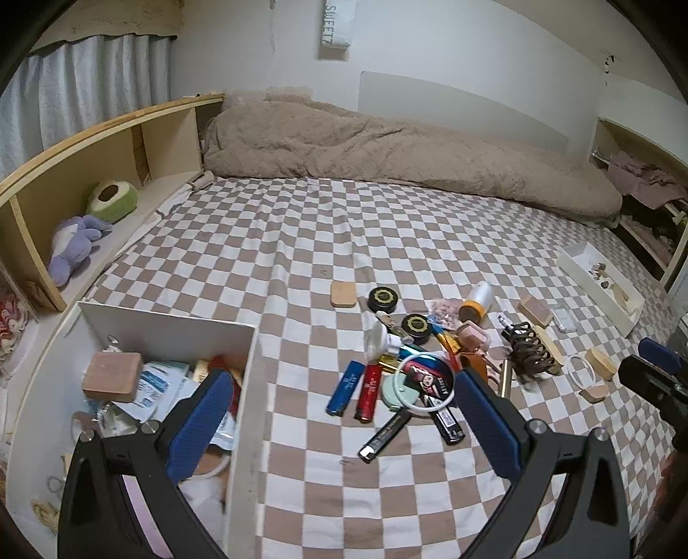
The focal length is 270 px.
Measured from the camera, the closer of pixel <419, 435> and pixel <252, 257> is pixel <419, 435>.
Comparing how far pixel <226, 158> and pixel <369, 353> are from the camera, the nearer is pixel <369, 353>.
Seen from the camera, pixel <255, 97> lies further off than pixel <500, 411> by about 26.8 inches.
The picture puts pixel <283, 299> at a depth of 16.5 inches.
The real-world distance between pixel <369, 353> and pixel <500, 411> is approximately 11.3 inches.
